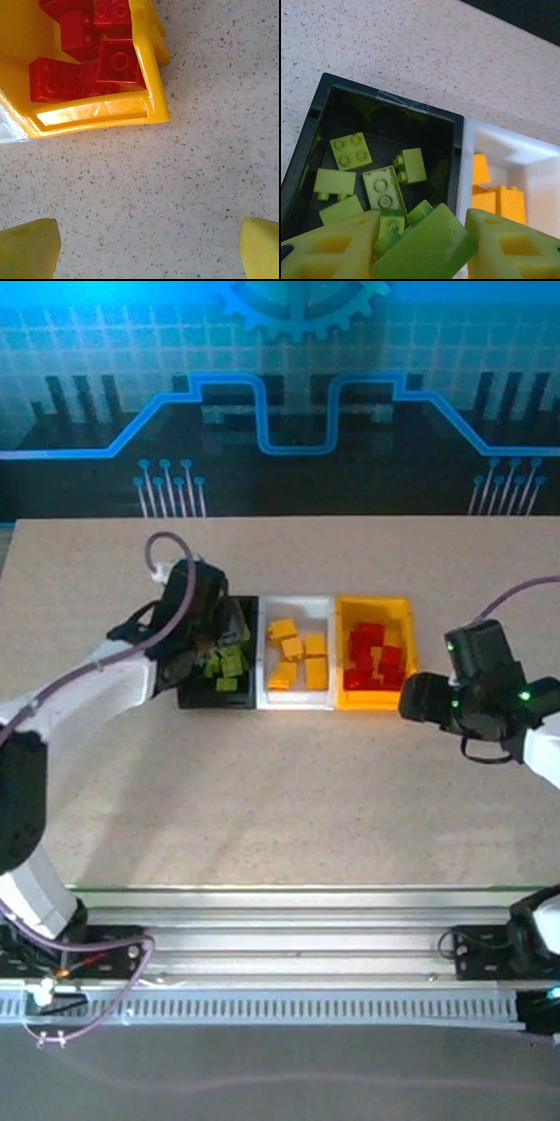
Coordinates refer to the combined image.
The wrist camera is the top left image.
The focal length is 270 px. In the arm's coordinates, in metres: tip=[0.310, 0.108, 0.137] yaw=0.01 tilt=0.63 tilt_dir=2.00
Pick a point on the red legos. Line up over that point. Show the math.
Red legos: at (116, 60)
Where the gripper would land: (195, 192)
Error right in the picture ≈ -0.048 m
Error up in the picture ≈ 0.098 m
Picture right, in the arm's axes = (cos(yaw), sin(yaw)) = (cos(0.01), sin(0.01)) = (1.000, 0.010)
Picture up, in the arm's axes = (-sin(yaw), cos(yaw)) = (-0.010, 1.000)
Move = error right · picture right + error up · picture up = -0.048 · (1.000, 0.010) + 0.098 · (-0.010, 1.000) = (-0.049, 0.098) m
New position = tip + move = (0.310, 0.108) + (-0.049, 0.098) = (0.261, 0.206) m
Distance to move = √((-0.049)² + 0.098²) = 0.110 m
Lined up before moving (within 0.02 m)? 0.110 ≥ 0.02, so no
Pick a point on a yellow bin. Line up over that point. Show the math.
Yellow bin: at (151, 53)
Where the gripper would land: (195, 192)
Error right in the picture ≈ -0.013 m
Error up in the picture ≈ 0.087 m
Picture right, in the arm's axes = (cos(yaw), sin(yaw)) = (cos(0.01), sin(0.01)) = (1.000, 0.010)
Picture up, in the arm's axes = (-sin(yaw), cos(yaw)) = (-0.010, 1.000)
Move = error right · picture right + error up · picture up = -0.013 · (1.000, 0.010) + 0.087 · (-0.010, 1.000) = (-0.014, 0.087) m
New position = tip + move = (0.310, 0.108) + (-0.014, 0.087) = (0.296, 0.195) m
Distance to move = √((-0.014)² + 0.087²) = 0.088 m
Lined up before moving (within 0.02 m)? 0.088 ≥ 0.02, so no
